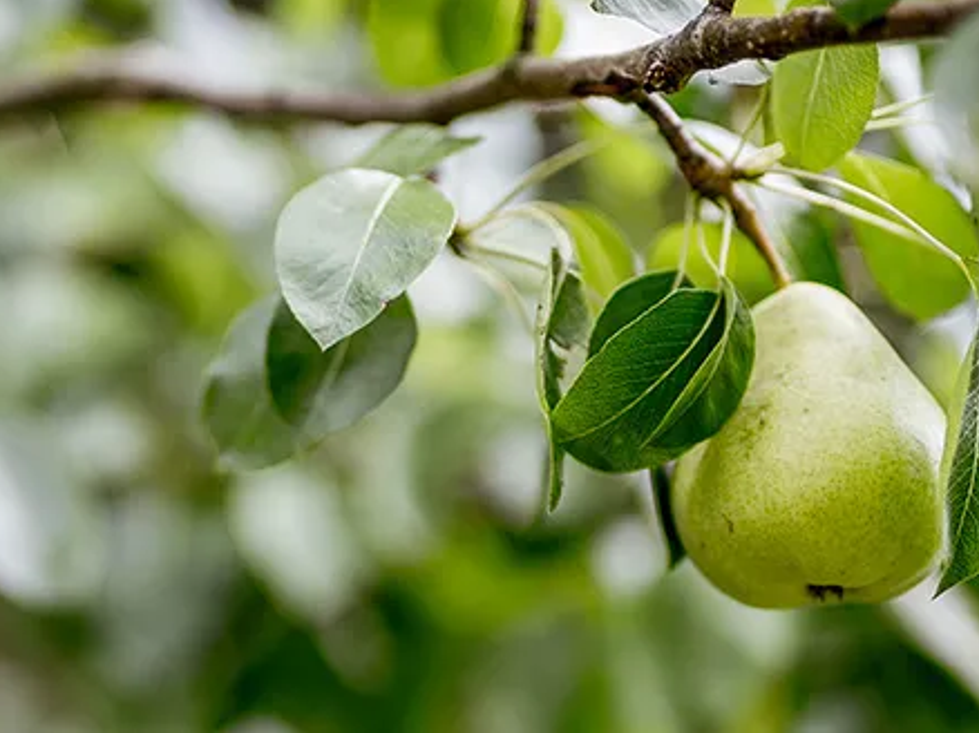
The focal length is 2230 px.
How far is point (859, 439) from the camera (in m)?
0.546
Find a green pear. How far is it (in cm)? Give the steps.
Pixel: (816, 465)
Edges: (792, 606), (846, 298)
Size in pixels = sqrt((846 - 792)^2 + (606 - 298)^2) = 313 px
True size ≈ 7.8 cm
Depth = focal length * true size / size in pixels = 2230 * 7.8 / 313 = 55.6 cm
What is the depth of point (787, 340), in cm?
57.4
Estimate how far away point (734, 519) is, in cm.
54.7
